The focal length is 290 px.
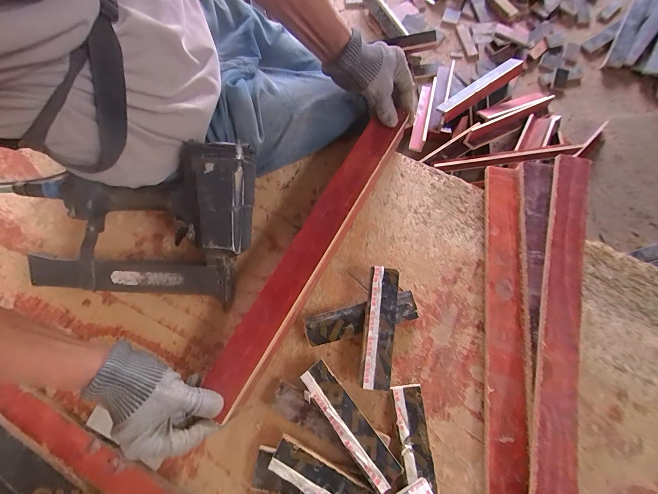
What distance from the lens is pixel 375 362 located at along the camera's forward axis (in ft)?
1.250

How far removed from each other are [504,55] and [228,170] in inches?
51.77

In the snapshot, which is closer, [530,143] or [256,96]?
[256,96]

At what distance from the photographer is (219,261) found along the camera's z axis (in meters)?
0.403

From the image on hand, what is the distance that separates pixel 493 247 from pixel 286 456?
0.412 m

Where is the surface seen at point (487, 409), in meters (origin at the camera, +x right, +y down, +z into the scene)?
(0.209, 0.214, 0.378)

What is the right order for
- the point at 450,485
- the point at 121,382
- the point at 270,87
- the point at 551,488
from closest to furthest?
the point at 121,382
the point at 551,488
the point at 450,485
the point at 270,87

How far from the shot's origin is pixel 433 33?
123.8 centimetres

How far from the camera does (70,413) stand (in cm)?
40.2

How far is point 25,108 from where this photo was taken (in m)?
0.274

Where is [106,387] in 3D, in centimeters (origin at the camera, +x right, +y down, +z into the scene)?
(-21.7, 13.6, 27.8)

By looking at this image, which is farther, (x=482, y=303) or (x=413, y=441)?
(x=482, y=303)

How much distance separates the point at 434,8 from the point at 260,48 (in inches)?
50.85

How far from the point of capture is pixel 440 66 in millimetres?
1225

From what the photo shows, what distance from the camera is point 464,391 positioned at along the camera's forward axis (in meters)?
0.397

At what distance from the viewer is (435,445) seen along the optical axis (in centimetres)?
38.0

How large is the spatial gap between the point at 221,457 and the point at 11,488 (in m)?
0.261

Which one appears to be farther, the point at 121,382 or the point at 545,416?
the point at 545,416

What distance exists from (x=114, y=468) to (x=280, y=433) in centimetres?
22.0

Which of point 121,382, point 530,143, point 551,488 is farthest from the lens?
point 530,143

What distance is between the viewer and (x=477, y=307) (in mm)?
427

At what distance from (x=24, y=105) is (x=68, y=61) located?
58mm

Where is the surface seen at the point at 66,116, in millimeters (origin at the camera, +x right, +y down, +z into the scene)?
(-276, -137, 301)
